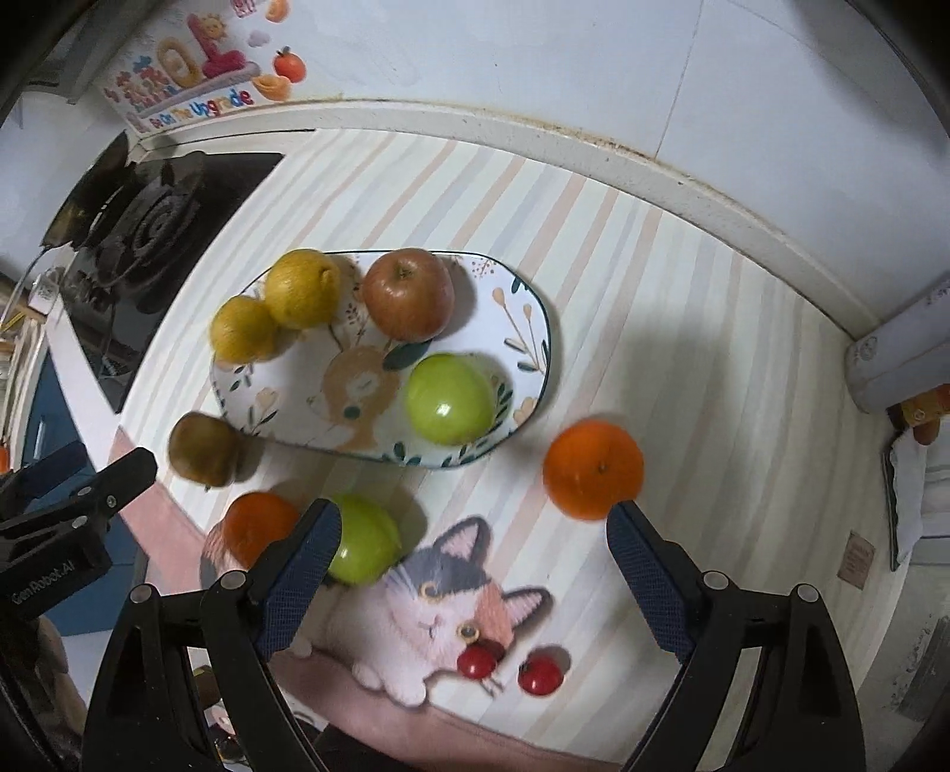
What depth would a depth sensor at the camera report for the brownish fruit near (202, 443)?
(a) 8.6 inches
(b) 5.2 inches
a
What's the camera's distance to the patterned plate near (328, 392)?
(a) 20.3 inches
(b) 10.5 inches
b
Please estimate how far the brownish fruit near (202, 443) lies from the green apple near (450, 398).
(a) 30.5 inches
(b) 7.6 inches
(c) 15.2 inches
b
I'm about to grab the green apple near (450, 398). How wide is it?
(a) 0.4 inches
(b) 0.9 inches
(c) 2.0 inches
c
